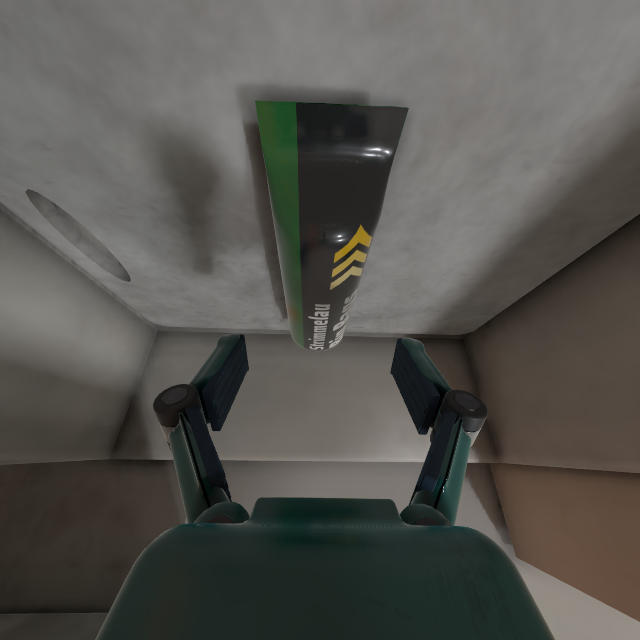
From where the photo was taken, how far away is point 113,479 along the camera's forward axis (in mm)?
258

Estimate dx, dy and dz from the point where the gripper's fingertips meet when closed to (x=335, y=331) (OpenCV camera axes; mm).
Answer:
(11, -13, 40)

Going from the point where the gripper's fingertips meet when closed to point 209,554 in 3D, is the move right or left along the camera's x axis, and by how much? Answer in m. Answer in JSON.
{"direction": "left", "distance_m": 0.020}

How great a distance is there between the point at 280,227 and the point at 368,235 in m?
0.037

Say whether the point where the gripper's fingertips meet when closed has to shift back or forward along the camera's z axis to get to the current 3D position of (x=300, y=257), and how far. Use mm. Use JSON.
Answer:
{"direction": "back", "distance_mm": 29}

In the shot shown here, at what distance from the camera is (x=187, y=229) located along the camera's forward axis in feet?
0.510

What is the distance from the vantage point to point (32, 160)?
119 millimetres

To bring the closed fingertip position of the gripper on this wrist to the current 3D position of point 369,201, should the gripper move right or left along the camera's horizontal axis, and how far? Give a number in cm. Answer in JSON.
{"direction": "right", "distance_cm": 2.0}

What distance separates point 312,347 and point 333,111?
5.81 inches

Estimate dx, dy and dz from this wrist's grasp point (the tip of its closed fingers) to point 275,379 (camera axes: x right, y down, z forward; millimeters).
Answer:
(-55, 52, 158)

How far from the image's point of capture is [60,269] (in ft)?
0.633

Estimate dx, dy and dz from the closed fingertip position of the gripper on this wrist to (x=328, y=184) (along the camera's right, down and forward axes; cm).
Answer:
(0.3, -7.5, -4.1)

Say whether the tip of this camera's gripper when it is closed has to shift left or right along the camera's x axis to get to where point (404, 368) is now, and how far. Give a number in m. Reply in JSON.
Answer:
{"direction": "right", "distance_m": 0.043}

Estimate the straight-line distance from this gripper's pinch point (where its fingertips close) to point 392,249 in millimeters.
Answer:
95

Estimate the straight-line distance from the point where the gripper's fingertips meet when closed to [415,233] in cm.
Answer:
10.3

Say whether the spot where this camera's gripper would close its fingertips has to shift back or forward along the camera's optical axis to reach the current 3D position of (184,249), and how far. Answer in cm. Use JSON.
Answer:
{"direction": "forward", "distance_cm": 3.7}

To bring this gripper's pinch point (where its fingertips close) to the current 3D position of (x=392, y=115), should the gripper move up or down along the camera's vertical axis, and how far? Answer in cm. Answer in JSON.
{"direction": "up", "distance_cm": 9.3}

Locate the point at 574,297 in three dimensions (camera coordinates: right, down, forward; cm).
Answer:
(20.5, -1.8, 19.2)

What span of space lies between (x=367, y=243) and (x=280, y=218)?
0.039 metres

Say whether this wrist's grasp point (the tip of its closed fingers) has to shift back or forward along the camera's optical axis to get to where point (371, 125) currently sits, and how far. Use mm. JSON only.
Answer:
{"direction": "back", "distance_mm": 50}
